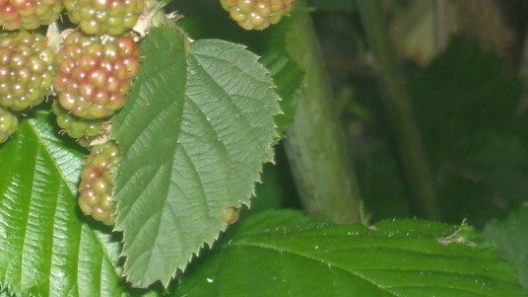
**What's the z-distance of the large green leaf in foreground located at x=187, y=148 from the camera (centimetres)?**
26.0 cm.

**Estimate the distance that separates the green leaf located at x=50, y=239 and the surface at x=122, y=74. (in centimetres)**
5.0 cm.

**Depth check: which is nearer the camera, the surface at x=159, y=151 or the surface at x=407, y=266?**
The surface at x=159, y=151.

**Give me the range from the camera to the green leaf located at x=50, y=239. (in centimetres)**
28.8 cm.

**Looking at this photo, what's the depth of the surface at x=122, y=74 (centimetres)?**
25.7 cm.

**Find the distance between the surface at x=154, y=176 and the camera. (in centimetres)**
25.7 cm.

